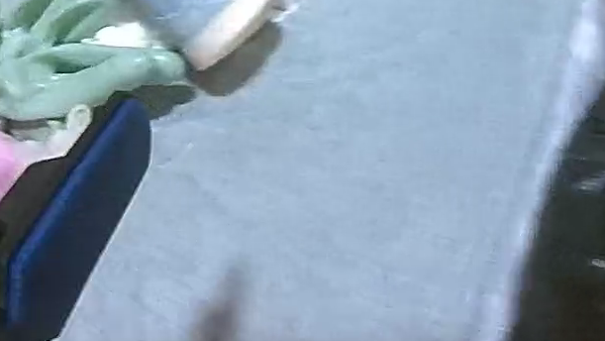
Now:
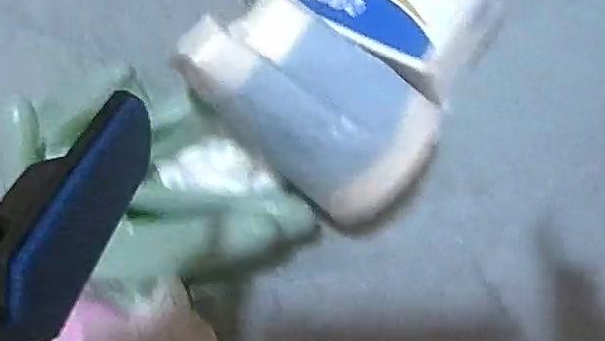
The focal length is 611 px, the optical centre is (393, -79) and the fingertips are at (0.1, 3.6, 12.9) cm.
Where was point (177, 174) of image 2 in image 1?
[94, 40]
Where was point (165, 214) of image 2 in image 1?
[82, 67]
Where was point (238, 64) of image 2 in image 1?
out of view
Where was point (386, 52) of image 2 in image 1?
out of view
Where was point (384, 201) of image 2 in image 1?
[226, 47]
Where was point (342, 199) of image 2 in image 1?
[197, 44]
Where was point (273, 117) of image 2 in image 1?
out of view
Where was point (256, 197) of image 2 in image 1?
[145, 53]
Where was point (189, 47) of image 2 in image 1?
out of view
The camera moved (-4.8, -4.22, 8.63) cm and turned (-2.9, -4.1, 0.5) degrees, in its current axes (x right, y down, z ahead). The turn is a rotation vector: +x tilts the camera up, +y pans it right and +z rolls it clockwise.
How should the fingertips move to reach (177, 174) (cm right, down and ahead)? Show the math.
Match in image 1: (94, 40)
Lens distortion: noticeable, but triangulation still works here
With the camera's turn undone = (94, 40) rotated by (2.9, 4.1, -0.5) degrees = (150, 7)
Shift in y = 7 - 174 = -167 px
Pixels from centre = 7 - (-79) = 86 px
Depth = (focal length * move down - pixels from centre * move ahead) / shift = (611 * (-4.22) - 86 * 8.63) / (-167) = (-2578.42 - 742.18) / (-167) = -3320.6 / (-167) = 19.9 cm
Right of the camera ~ -7.9 cm
Down from the camera ~ 9.2 cm
Offset = (right, down, depth) - fingertips = (-7.9, 9.2, 19.9) - (0.1, 3.6, 12.9) = (-8.0, 5.6, 7.0) cm
Would closing now pinch that exact spot? no
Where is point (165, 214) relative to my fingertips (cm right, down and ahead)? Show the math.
Match in image 1: (82, 67)
Lens distortion: too large to triangulate
Estimated depth ~ 17.5 cm
Right of the camera ~ -7.5 cm
Down from the camera ~ 9.7 cm
Offset = (right, down, depth) - fingertips = (-7.5, 9.7, 17.5) - (0.1, 3.6, 12.9) = (-7.6, 6.1, 4.6) cm
Would closing now pinch that exact spot? no
